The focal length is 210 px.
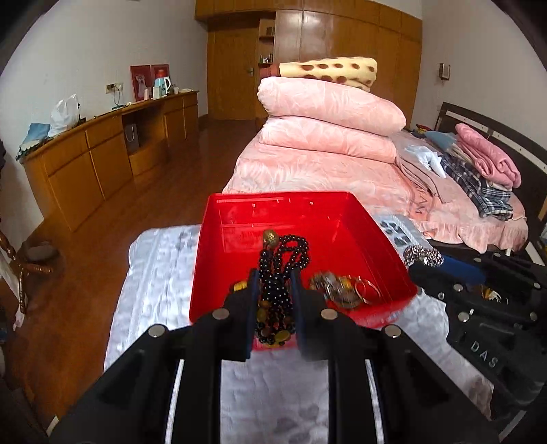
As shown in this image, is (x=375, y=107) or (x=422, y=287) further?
(x=375, y=107)

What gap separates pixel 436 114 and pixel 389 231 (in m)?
2.956

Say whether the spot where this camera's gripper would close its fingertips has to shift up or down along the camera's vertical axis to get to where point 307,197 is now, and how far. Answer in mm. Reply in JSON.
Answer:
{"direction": "up", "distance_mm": 81}

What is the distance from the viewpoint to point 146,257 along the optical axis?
0.982 ft

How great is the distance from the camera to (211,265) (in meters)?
0.277

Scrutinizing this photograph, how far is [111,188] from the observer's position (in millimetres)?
1229

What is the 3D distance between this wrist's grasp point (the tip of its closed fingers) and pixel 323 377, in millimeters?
152

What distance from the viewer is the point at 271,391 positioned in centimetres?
16.9

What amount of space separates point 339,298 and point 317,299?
18.6 cm

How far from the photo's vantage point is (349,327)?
0.067 m

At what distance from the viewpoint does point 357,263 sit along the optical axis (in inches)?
12.49

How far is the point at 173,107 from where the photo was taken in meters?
1.813

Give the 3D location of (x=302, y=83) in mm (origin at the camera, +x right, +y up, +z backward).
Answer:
(114, 578, -714)

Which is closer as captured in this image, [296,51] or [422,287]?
[422,287]

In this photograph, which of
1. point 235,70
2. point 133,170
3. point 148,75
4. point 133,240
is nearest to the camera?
point 133,240

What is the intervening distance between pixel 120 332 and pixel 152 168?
188.2cm

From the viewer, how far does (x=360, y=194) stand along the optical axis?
27.96 inches

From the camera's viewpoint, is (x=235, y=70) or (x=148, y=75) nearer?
(x=148, y=75)

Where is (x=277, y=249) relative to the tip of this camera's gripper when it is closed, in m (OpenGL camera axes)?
(0.002, 0.019, -0.001)

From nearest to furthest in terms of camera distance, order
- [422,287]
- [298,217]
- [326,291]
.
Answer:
[422,287] < [326,291] < [298,217]

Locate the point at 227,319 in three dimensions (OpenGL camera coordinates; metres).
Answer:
(-0.018, -0.035, -0.071)

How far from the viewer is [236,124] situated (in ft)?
10.360

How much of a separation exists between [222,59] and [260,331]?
4.226 metres

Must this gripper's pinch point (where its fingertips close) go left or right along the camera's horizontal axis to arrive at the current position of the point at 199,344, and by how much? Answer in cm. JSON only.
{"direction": "left", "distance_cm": 2.4}

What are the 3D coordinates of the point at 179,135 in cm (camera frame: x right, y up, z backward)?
(-109.8, 102.7, -210.1)

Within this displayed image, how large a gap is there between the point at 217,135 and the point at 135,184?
4.951 ft

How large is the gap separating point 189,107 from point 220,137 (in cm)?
59.7
